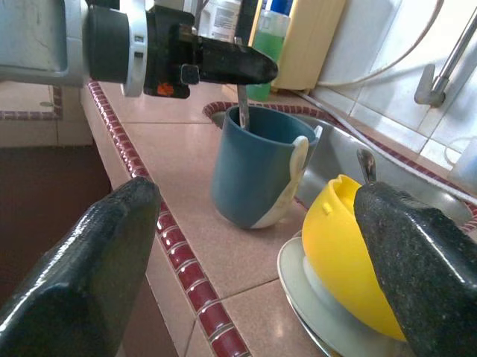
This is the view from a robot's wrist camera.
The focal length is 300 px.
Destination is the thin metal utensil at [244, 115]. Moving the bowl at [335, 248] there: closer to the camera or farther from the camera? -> Farther.
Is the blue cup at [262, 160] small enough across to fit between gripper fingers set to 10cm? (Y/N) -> Y.
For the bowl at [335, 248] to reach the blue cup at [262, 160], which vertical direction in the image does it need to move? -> Up.
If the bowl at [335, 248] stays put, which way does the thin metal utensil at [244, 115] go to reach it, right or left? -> Right.
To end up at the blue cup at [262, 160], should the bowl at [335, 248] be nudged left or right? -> Left.
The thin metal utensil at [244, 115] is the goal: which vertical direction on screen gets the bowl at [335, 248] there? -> Up.
